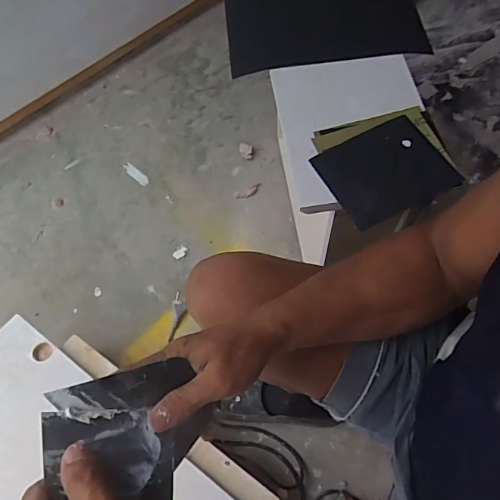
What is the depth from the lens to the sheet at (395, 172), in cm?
52.5
